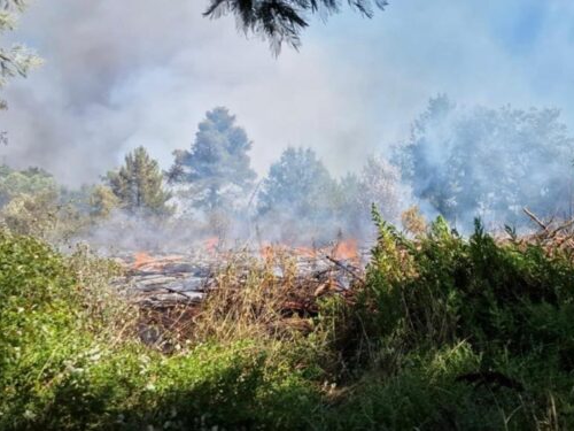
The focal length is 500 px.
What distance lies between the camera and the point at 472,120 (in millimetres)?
27743

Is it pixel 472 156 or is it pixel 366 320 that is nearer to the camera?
pixel 366 320

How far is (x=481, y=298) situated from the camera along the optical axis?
12.5 ft

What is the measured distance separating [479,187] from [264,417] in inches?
989

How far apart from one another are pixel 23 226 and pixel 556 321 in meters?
16.3

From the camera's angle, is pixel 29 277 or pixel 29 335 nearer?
pixel 29 335

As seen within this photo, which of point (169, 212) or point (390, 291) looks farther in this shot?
point (169, 212)

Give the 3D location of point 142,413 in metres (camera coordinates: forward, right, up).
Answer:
(2.53, -0.70, -0.97)

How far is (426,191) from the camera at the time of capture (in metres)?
26.7

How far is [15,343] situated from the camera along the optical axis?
9.95 ft

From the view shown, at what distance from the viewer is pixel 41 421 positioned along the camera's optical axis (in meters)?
2.34

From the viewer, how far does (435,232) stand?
4825mm

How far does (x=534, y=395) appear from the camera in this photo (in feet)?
7.05

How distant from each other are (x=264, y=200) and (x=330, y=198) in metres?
4.64

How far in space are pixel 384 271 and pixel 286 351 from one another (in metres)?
1.15

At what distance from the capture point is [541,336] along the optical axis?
3.19 m

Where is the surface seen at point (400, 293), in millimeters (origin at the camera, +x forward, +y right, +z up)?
(4113, 938, -645)

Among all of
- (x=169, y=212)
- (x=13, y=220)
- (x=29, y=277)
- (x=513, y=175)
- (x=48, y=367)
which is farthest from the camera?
(x=169, y=212)

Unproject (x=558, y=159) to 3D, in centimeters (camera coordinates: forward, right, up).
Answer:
(2611, 1454, 301)

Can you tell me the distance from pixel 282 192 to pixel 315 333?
31890 millimetres

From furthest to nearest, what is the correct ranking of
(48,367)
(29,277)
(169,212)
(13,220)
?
1. (169,212)
2. (13,220)
3. (29,277)
4. (48,367)

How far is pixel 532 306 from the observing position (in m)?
3.16

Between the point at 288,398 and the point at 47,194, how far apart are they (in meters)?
35.1
